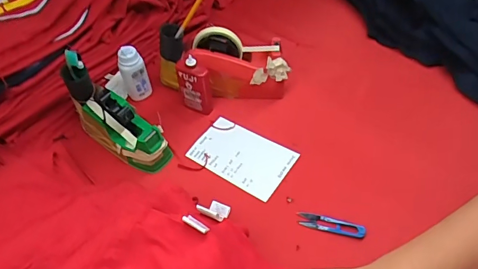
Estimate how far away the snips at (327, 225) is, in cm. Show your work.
Endpoints: (299, 217), (366, 232)
Actual size ≈ 10.4 cm
Apparent size = √((366 - 299)² + (232 - 217)²) = 69 px
Focal length ≈ 400 px
Depth = focal length × actual size / apparent size = 400 × 10.4 / 69 = 60.3 cm
